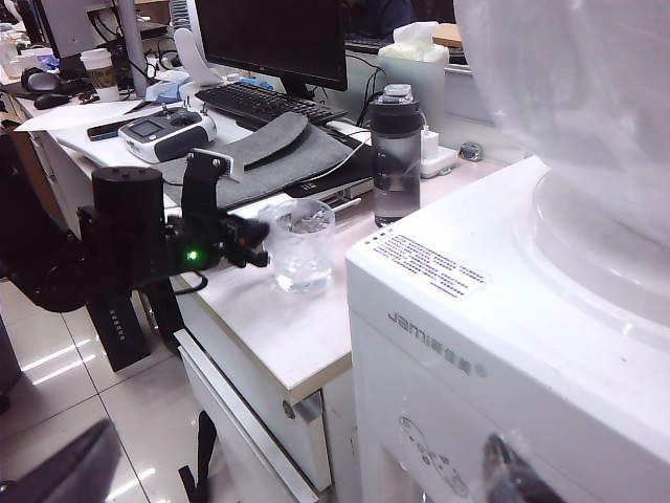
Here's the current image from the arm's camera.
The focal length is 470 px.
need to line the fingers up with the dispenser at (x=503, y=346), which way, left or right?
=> right
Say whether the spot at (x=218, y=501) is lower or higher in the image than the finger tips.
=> lower
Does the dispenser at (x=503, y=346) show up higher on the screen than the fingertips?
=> yes
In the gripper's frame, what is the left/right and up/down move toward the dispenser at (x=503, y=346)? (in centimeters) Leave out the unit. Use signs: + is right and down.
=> [8.2, 7.2]
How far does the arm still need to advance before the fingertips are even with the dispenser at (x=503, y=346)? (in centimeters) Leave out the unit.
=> 10.4
